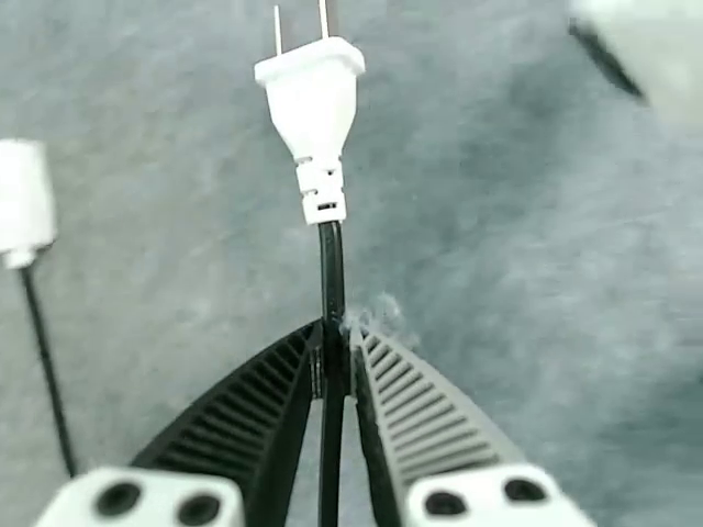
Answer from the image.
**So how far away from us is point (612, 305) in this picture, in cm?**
About 20.3 centimetres.

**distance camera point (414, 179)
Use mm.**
Close to 212 millimetres.

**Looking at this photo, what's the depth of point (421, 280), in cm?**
21.7 centimetres or so.

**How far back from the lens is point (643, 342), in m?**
0.203 metres, roughly.

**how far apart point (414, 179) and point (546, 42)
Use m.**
That's roughly 0.072 metres.

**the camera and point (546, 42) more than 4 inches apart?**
Yes

